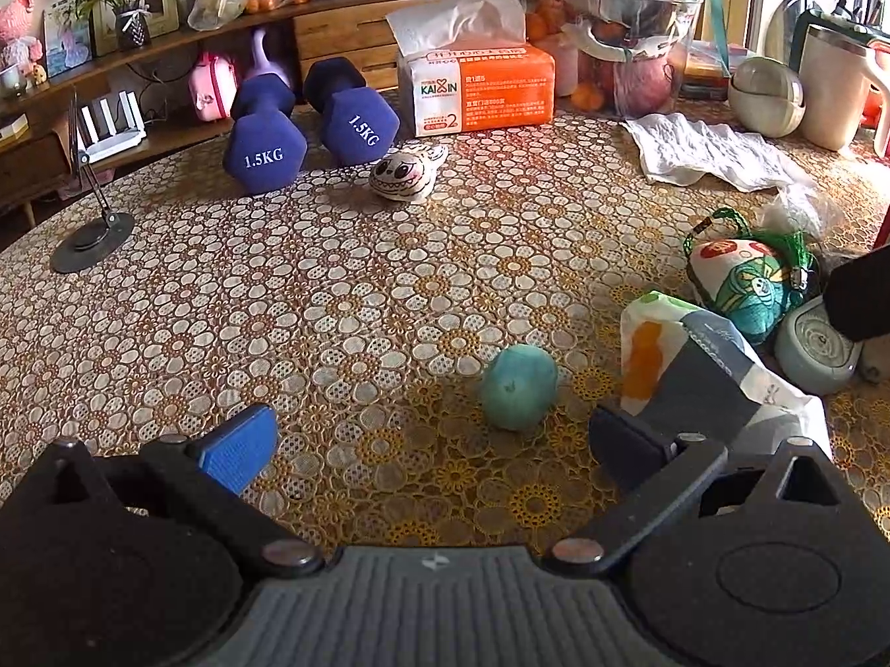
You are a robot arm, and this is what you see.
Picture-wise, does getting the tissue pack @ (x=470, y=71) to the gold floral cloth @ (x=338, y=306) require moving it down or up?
Down
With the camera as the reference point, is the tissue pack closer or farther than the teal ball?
Farther
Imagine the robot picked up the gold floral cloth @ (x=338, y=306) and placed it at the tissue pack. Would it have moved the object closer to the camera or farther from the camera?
Farther
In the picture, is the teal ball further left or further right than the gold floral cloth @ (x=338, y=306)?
Right
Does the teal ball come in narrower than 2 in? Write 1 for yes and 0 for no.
1
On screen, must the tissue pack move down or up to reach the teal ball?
Down
